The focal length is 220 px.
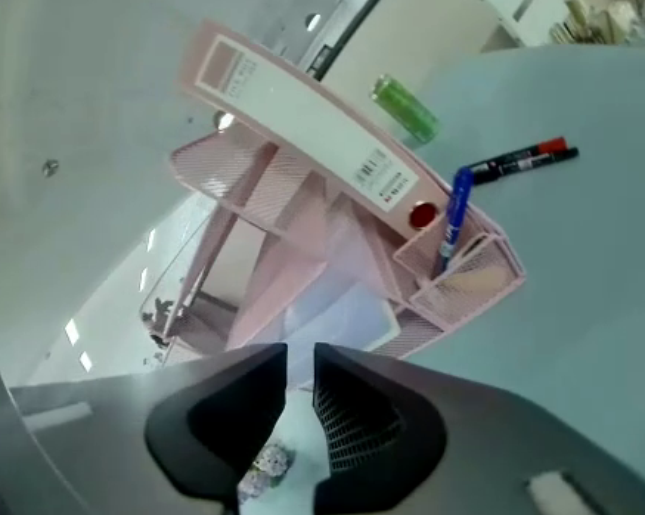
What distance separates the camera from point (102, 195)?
2.128 metres

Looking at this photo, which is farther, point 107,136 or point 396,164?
point 107,136

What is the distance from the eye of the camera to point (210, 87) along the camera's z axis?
4.85 inches

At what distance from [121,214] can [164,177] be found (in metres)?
1.178

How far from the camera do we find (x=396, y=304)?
18.2 centimetres

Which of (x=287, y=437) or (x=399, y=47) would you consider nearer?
(x=287, y=437)

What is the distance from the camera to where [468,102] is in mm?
318

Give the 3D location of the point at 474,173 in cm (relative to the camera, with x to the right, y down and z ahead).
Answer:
(19.8, -10.3, 24.9)

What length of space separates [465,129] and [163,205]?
13.043 ft

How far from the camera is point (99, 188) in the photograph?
82.91 inches

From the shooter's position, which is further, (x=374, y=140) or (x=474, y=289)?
(x=474, y=289)

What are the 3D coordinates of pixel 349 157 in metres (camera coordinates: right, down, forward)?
(0.022, -0.078, 0.163)

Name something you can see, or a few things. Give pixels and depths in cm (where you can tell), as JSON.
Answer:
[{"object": "white folder", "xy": [310, 120], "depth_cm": 14.4}, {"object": "pink mesh desk organizer", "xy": [310, 222]}, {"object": "blue pen", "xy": [455, 216], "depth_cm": 16.9}, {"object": "red marker", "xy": [549, 146]}]

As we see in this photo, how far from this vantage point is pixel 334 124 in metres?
0.147

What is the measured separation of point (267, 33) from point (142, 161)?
13.351ft

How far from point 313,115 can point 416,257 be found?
0.535 ft

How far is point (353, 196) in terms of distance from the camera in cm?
18.6

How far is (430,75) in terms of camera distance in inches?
18.55
